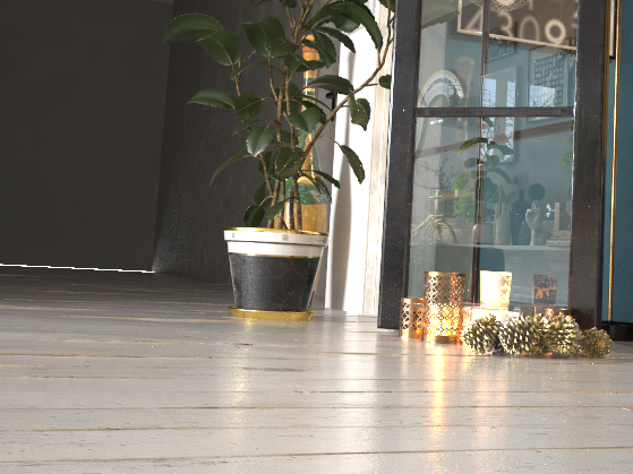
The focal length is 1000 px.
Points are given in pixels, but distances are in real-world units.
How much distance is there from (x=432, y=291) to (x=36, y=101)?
7455 millimetres

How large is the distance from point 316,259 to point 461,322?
0.66 meters

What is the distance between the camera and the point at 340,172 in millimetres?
4283

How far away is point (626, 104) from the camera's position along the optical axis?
174 inches

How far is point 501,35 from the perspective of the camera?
113 inches

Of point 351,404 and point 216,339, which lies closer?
point 351,404

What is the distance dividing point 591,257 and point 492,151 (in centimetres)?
42

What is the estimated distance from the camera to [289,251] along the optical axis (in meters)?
3.29

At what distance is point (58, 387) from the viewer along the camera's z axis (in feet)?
4.91

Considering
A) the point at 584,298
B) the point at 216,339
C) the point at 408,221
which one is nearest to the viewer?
the point at 216,339

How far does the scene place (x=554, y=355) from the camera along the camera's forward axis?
2.46 metres

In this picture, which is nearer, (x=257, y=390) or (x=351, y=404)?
(x=351, y=404)

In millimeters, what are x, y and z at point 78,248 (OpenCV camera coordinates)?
(-2207, 95, 9520)

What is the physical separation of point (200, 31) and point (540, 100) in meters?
1.39

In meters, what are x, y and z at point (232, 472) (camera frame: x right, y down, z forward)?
(-0.08, 0.22, 0.98)

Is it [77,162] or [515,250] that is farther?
[77,162]

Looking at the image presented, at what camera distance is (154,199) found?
9745mm

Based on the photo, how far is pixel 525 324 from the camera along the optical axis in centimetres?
234

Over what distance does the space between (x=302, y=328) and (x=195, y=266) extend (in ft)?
16.6

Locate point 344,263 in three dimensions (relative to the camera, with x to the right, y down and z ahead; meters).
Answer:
(0.12, 0.11, 4.16)

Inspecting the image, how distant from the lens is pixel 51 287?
15.9 feet

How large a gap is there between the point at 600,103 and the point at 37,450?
2094 mm

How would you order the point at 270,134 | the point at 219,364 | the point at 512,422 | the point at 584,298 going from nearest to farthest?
1. the point at 512,422
2. the point at 219,364
3. the point at 584,298
4. the point at 270,134
